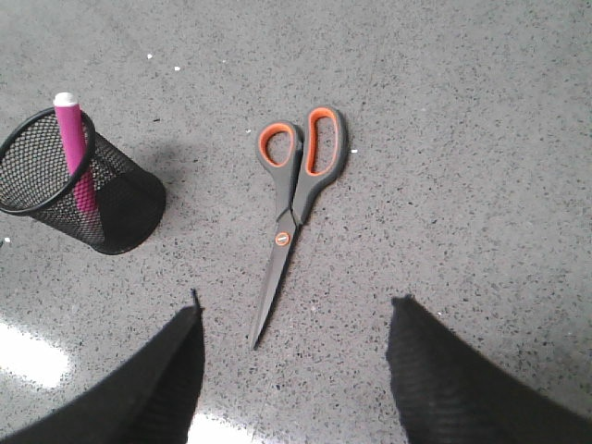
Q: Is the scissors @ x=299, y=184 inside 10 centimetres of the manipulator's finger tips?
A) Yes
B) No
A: B) No
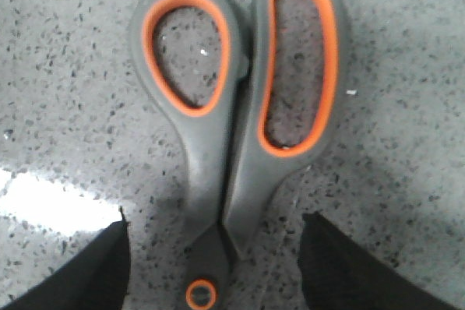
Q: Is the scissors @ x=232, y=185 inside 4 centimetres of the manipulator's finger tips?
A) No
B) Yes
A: B) Yes
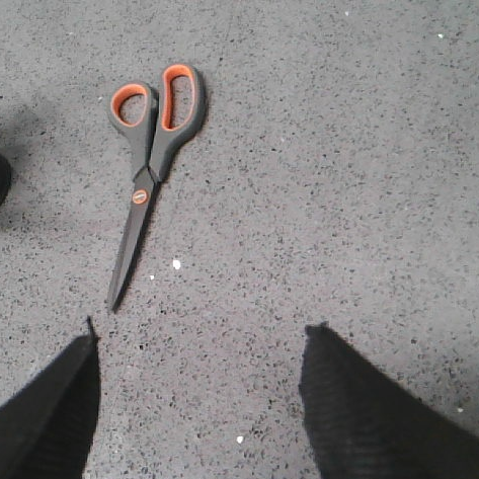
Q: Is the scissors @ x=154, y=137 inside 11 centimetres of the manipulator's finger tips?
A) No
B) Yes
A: A) No
